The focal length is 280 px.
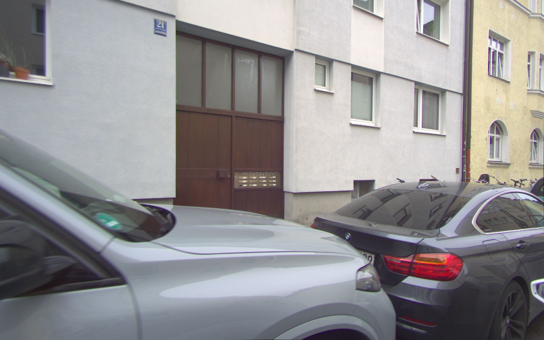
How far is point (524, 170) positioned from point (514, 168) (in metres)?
1.13

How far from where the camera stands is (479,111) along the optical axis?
10475mm

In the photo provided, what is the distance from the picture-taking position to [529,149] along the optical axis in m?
13.7

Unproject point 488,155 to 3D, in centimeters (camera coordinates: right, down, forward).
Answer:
(877, -64, 1143)

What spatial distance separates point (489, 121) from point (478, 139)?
62.8 inches

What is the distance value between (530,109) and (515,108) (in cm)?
131

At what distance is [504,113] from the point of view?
11.5 m

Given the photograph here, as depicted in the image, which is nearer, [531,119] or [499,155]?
[499,155]

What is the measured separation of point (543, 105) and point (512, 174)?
14.6 ft

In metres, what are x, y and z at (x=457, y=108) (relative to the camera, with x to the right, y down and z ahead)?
(6.27, -2.09, 9.55)

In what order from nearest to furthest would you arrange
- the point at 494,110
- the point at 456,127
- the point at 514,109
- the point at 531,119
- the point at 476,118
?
the point at 456,127 < the point at 476,118 < the point at 494,110 < the point at 514,109 < the point at 531,119

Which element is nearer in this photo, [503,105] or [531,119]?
[503,105]

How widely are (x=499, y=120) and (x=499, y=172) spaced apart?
2.01 m

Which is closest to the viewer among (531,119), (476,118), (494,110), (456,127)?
(456,127)

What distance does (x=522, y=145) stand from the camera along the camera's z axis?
1247 centimetres

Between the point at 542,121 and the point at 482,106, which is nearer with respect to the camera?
the point at 482,106

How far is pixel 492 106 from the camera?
1101 cm

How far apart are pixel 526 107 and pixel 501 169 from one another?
351 cm

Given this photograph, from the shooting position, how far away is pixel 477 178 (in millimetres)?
9921

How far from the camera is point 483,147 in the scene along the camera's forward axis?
1072cm

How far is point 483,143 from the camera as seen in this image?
10729 mm

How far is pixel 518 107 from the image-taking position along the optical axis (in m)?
12.2

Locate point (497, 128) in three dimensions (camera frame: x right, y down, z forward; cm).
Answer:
(936, -174, 1171)
